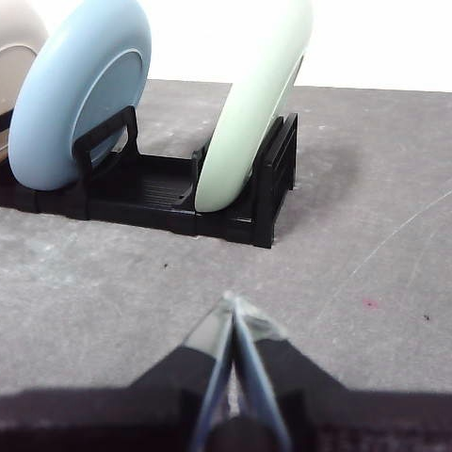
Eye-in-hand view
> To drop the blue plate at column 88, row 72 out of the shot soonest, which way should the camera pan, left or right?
right
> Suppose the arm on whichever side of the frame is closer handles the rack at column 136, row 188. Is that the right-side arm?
no
